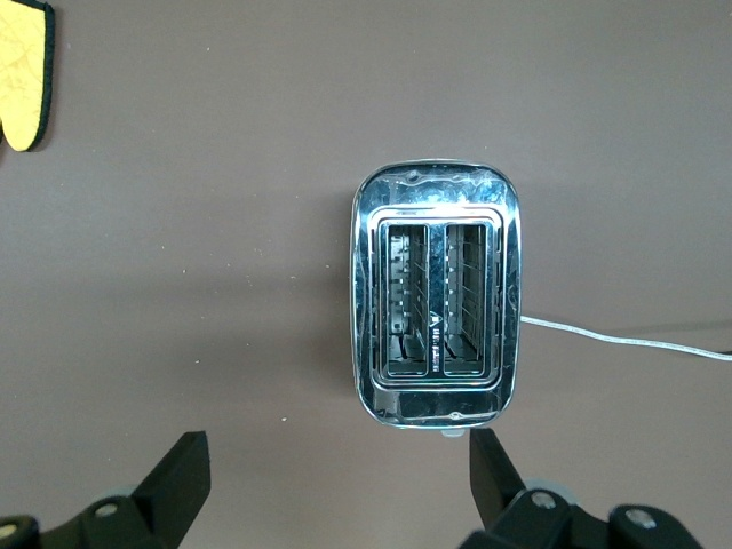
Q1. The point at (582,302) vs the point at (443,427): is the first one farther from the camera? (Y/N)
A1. Y

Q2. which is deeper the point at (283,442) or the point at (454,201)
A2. the point at (283,442)

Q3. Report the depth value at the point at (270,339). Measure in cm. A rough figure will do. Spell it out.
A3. fifty-nine centimetres

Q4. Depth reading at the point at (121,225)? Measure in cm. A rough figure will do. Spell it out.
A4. fifty-eight centimetres

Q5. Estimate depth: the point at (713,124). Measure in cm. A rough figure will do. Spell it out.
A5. fifty-five centimetres

